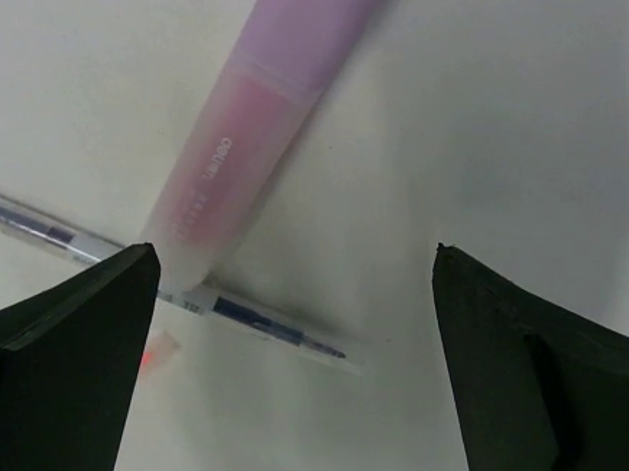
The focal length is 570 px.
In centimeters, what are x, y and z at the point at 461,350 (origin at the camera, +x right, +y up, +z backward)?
(3.2, -2.5, -12.6)

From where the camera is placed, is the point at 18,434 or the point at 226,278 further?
the point at 226,278

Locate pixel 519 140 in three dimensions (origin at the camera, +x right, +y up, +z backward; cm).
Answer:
(5.3, 2.5, -14.6)

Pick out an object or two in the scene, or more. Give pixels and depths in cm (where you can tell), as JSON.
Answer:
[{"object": "thin clear pen", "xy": [103, 250]}, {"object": "purple highlighter", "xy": [282, 90], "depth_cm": 14.3}]

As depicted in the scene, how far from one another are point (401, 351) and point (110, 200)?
0.104m

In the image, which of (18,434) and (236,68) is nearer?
(18,434)

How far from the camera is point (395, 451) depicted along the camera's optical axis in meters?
0.211

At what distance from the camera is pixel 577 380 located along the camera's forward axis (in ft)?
0.233

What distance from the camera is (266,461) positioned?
0.224 metres

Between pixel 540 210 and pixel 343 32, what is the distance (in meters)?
0.072

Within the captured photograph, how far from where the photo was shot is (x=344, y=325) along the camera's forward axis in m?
0.185

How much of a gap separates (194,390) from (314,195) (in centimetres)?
9.3

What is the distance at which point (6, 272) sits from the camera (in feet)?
0.637

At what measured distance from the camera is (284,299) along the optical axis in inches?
7.20

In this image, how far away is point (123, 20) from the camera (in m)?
0.144

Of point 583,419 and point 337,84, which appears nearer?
point 583,419

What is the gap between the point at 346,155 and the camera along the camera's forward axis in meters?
0.155

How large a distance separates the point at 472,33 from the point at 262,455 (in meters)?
0.170
